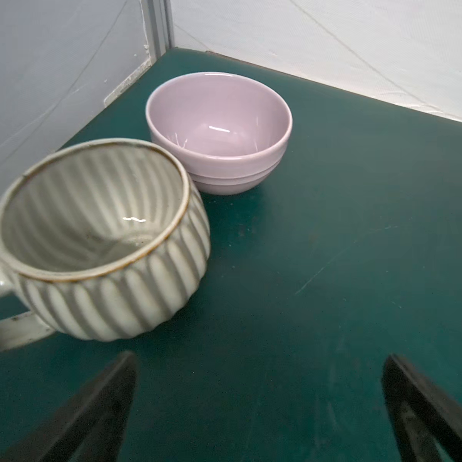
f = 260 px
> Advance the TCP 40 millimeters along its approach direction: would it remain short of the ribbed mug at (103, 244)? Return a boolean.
true
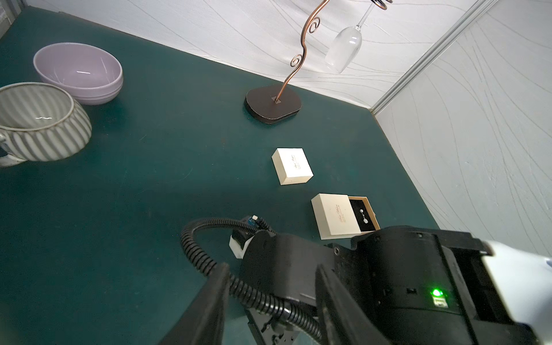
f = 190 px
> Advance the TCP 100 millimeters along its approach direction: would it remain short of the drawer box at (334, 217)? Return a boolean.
true
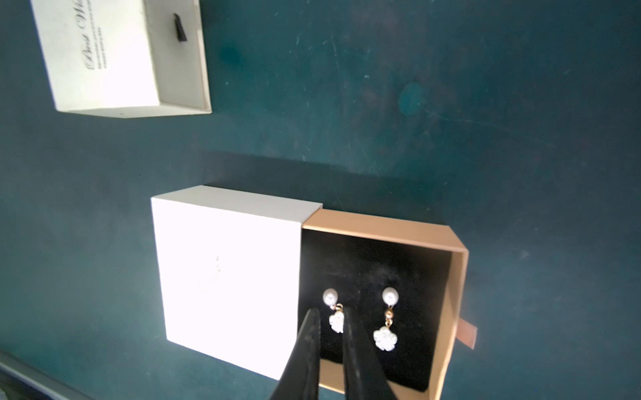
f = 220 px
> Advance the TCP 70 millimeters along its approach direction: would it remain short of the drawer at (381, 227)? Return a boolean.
false
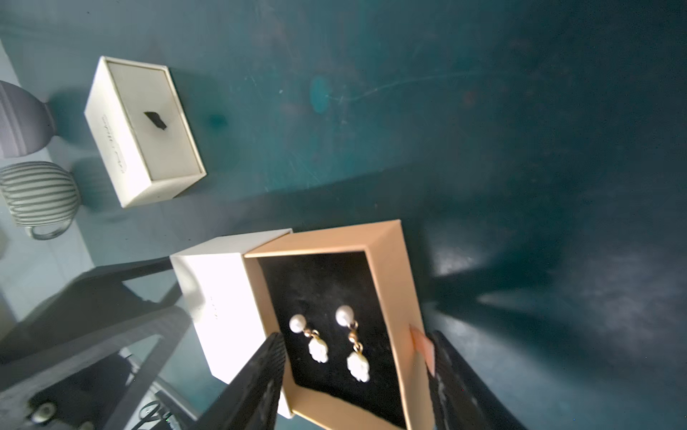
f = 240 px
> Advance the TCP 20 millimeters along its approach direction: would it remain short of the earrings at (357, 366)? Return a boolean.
false
